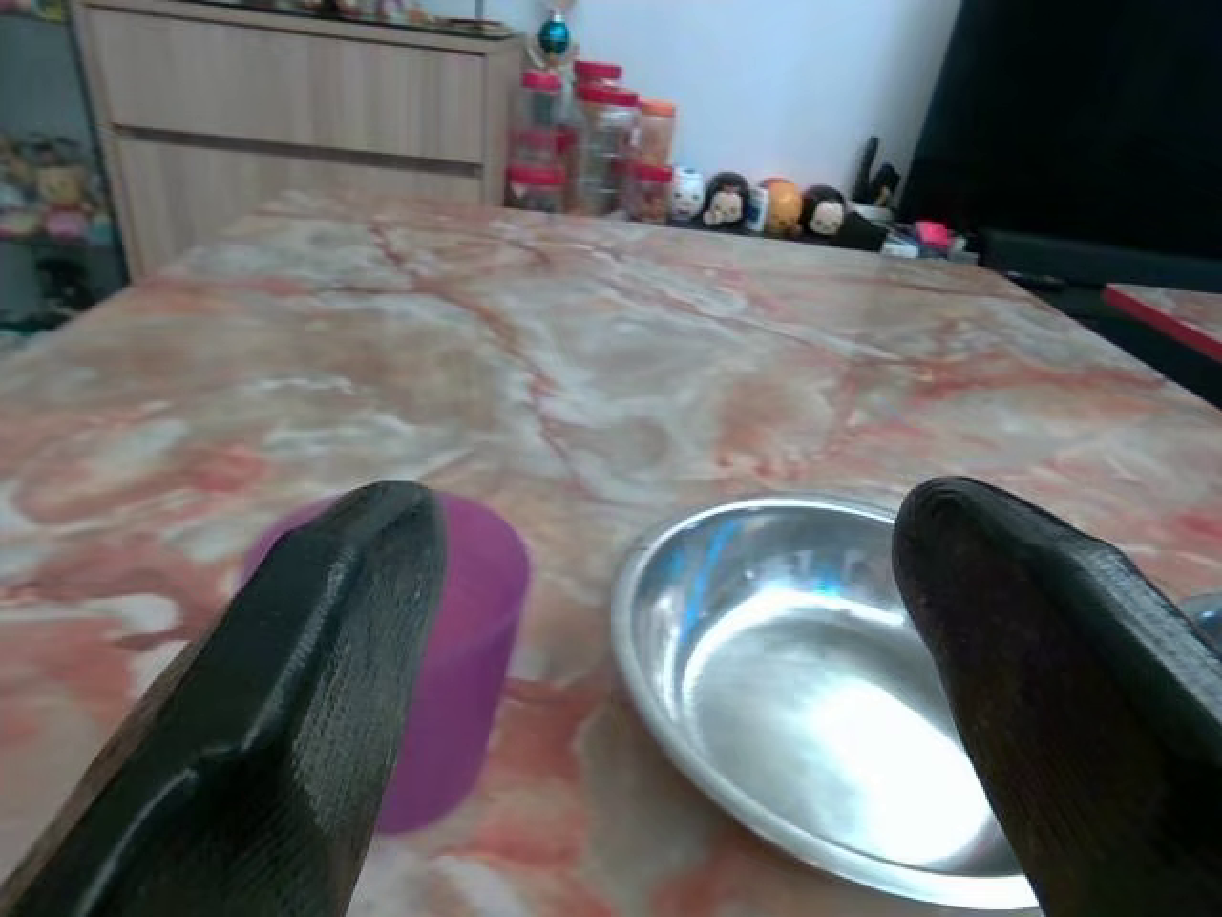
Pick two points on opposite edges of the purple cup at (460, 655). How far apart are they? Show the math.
True span ~ 9.5 cm
Edges: (432, 821), (486, 506)
Span in the image = sqrt((486 - 432)**2 + (821 - 506)**2) = 320 px
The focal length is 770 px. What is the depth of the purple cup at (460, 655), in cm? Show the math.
Distance from the camera = focal length * true span / span in the image = 770 * 9.5 / 320 = 22.9 cm
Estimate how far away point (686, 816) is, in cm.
24.2
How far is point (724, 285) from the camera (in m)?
0.745
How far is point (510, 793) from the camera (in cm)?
24.2
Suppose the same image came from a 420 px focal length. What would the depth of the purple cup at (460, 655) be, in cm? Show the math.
Distance from the camera = focal length * true span / span in the image = 420 * 9.5 / 320 = 12.5 cm
